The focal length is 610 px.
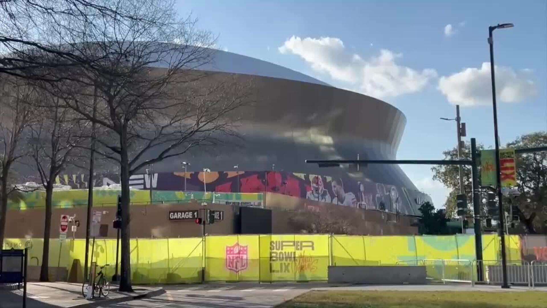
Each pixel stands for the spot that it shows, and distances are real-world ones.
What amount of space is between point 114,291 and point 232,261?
7806mm

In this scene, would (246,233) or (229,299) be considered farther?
(246,233)

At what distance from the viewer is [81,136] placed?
27.1 m

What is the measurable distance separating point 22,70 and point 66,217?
51.0 feet

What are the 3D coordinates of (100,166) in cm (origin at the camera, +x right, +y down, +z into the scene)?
(-1603, 120, 5681)

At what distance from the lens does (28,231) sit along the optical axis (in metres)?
53.6

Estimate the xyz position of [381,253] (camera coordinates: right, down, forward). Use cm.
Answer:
(584, 536, 3309)

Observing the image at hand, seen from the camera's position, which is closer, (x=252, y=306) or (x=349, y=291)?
(x=252, y=306)

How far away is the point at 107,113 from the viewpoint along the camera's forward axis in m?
29.9

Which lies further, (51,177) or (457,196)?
(51,177)

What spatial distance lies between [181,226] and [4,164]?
18774 mm

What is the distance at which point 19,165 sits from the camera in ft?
241

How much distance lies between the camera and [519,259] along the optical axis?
32031 millimetres

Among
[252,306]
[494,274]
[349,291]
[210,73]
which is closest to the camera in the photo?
[252,306]

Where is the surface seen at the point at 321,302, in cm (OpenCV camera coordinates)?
(155, 482, 2000)

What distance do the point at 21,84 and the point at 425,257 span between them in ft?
74.3

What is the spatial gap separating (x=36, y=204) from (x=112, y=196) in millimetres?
7851

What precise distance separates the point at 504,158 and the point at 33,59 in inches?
811

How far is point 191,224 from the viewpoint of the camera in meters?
48.6

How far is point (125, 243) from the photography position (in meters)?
27.7

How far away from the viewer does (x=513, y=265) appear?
28641 mm

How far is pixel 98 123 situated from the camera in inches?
1110

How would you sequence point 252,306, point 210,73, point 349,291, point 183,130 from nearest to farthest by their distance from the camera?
point 252,306
point 349,291
point 210,73
point 183,130
